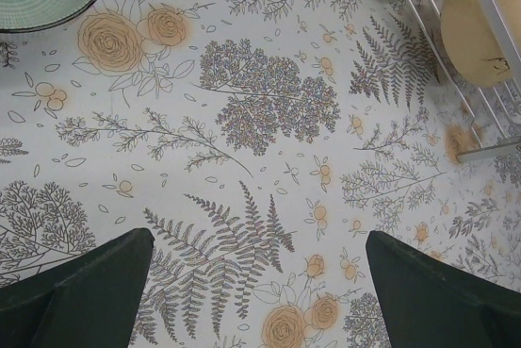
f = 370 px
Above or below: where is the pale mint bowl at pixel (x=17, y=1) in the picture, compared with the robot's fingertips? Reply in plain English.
In the picture, the pale mint bowl at pixel (x=17, y=1) is above the robot's fingertips.
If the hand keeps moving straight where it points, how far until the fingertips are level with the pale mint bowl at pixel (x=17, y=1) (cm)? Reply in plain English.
In the gripper's forward direction, the gap from the tips to the pale mint bowl measures 12.5 centimetres.
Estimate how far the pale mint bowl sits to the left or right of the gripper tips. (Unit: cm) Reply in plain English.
The lateral shift required before the jaws line up with the pale mint bowl is 13.3 centimetres to the left.
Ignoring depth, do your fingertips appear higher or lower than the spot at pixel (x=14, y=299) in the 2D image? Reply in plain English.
In the 2D image, the fingertips appear higher than the spot at pixel (x=14, y=299).
